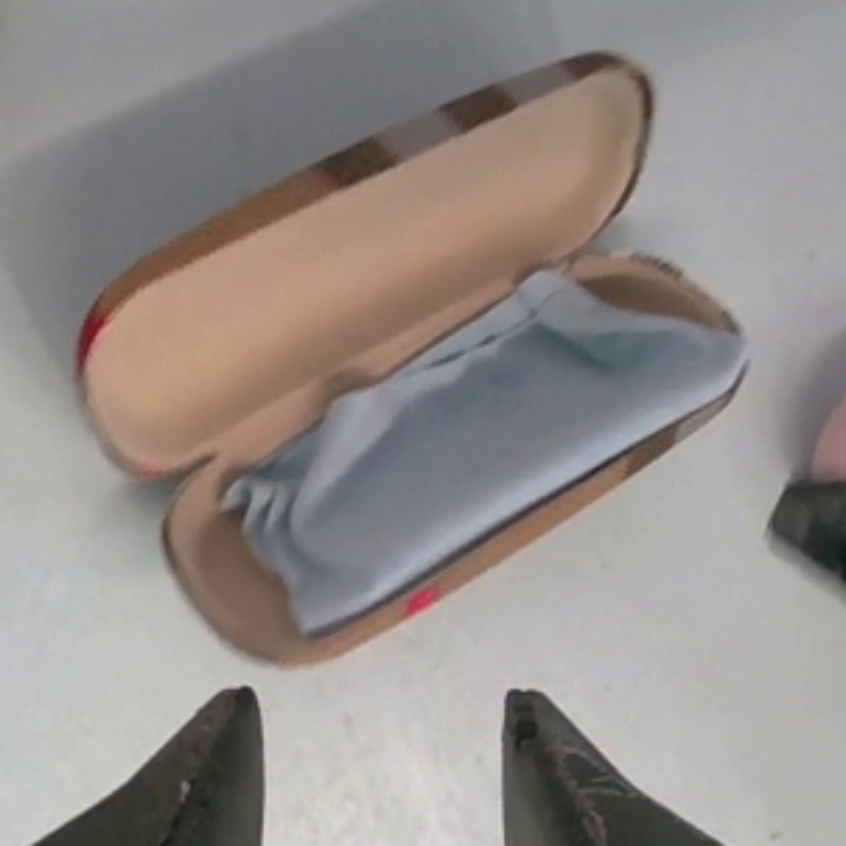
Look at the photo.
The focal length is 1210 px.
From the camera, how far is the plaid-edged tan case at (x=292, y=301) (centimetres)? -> 27.8 cm, roughly.
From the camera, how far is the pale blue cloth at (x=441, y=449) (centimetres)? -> 30.1 cm, roughly.
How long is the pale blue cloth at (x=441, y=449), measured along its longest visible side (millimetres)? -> I'd say 123 mm.
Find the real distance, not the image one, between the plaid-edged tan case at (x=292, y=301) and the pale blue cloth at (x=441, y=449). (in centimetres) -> Somewhere around 5.3 cm.
